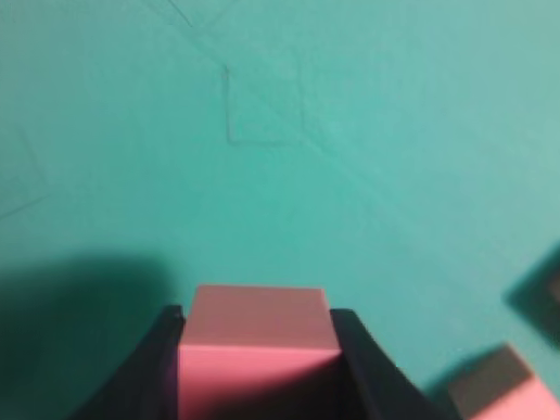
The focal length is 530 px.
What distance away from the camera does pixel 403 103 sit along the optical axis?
206 mm

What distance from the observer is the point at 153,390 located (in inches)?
3.37

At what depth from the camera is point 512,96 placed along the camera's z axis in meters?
0.20

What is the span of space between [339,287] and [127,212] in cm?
9.2

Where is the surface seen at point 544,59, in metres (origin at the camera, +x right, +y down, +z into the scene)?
(0.097, -0.056, 0.200)

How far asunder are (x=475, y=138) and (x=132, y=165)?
13.6cm

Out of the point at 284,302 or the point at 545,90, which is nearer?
the point at 284,302

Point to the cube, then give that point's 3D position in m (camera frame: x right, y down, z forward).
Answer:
(258, 369), at (-0.004, 0.029, 0.100)

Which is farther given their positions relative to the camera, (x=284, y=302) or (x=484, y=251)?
(x=484, y=251)

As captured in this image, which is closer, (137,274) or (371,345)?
(371,345)

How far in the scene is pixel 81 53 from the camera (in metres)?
0.21

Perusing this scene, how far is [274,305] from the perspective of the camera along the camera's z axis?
118 mm

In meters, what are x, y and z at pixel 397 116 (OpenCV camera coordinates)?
(0.045, -0.036, 0.207)

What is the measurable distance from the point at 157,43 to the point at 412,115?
104mm

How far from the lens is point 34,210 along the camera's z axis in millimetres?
223

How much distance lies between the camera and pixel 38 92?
8.49 inches

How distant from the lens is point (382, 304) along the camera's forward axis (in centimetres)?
21.8

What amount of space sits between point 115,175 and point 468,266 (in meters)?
0.15
